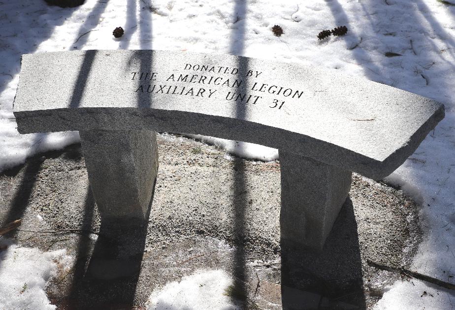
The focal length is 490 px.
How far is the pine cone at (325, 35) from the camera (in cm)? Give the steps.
Edges: (317, 37), (331, 31)
Physical span ≈ 14.4 cm
Apparent span = √((331 - 317)² + (37 - 31)²) = 15 px
Distance from the camera = focal length × physical span / apparent span = 490 × 14.4 / 15 = 470.4 cm
